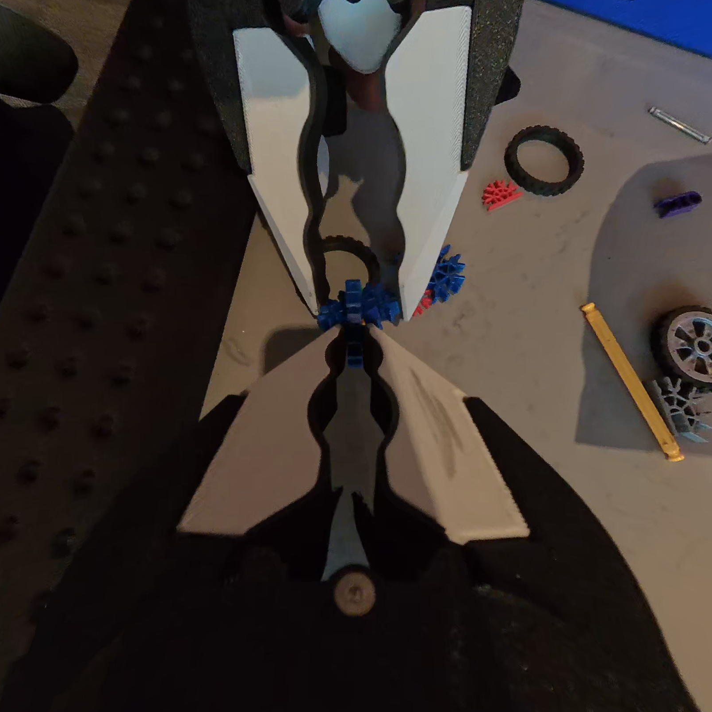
Estimate the distance between the camera and the loose blue connector at [448, 272].
18.8 cm

What's the depth to the grey-rimmed wheel at [698, 350]?
18.3 cm

Can you estimate how far the red connector at [500, 193] is from the blue bin at [668, 10]?
17.1 cm

